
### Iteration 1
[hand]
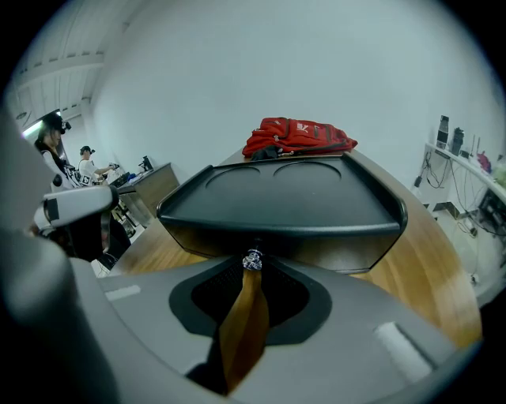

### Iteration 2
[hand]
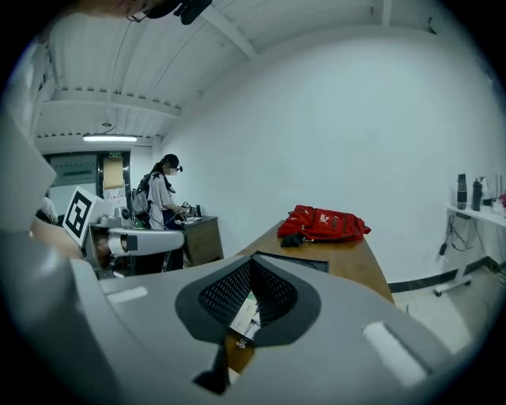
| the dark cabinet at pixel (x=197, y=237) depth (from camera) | 1.37 meters |
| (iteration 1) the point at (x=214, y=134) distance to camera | 0.85 meters |
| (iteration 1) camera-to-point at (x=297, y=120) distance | 0.50 meters |
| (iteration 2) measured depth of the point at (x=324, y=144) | 0.79 meters |
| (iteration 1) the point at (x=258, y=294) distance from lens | 0.11 meters |
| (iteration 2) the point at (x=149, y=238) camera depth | 0.12 meters |
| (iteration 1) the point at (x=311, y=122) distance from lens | 0.49 meters |
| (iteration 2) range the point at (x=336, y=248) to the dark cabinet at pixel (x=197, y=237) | 1.43 meters |
